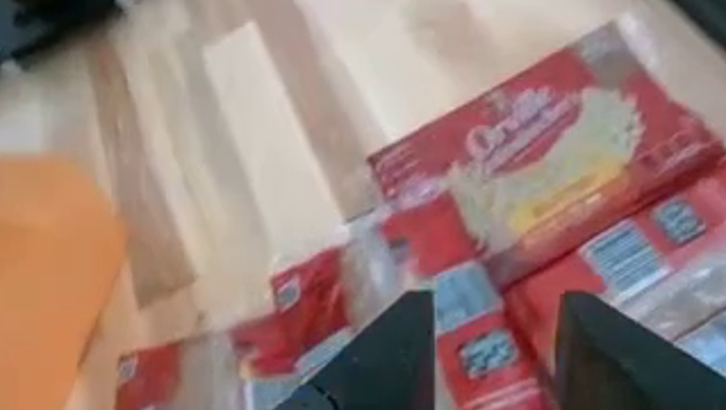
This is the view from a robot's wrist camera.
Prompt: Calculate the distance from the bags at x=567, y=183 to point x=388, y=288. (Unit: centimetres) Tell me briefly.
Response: Around 10.5 centimetres.

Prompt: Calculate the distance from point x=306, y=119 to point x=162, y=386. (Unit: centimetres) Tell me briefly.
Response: Around 18.9 centimetres.

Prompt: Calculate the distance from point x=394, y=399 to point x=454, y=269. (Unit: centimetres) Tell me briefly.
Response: Around 27.9 centimetres.

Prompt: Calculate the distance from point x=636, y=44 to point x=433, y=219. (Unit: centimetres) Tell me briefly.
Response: Around 16.0 centimetres.

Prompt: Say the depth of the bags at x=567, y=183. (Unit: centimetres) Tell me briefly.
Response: Depth: 36.4 centimetres.

